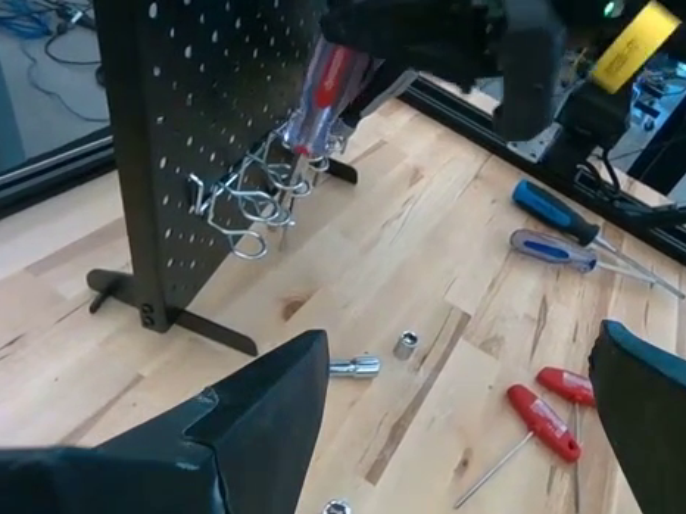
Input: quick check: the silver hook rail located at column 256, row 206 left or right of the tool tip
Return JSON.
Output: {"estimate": "left"}
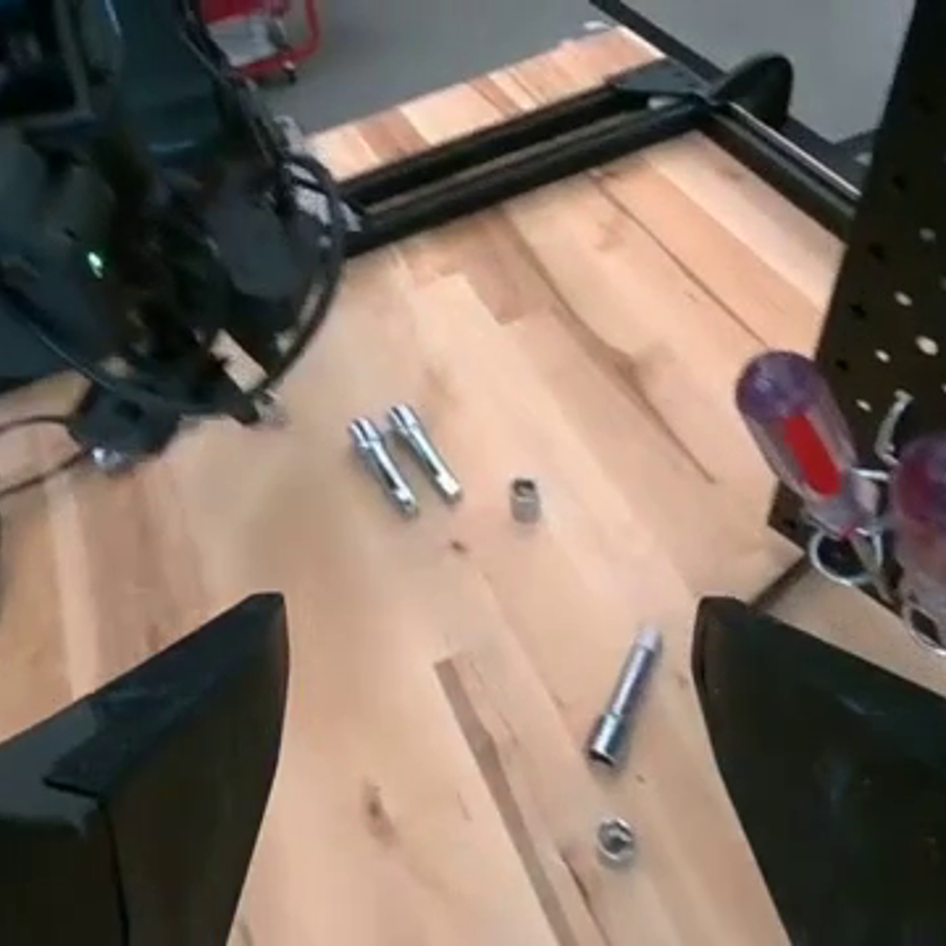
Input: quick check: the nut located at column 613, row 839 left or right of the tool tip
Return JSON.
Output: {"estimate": "right"}
